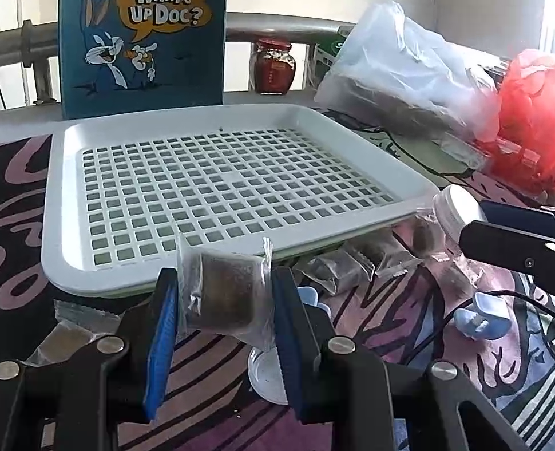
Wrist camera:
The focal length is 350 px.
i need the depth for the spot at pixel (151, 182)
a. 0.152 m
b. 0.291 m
b.
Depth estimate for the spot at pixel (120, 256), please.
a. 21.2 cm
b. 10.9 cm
a.
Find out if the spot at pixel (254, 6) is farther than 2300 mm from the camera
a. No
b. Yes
a.
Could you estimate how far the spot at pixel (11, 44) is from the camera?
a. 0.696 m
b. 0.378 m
b.
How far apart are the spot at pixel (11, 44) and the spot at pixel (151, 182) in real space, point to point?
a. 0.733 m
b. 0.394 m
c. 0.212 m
b.
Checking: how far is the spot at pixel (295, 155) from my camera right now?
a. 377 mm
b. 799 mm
a.
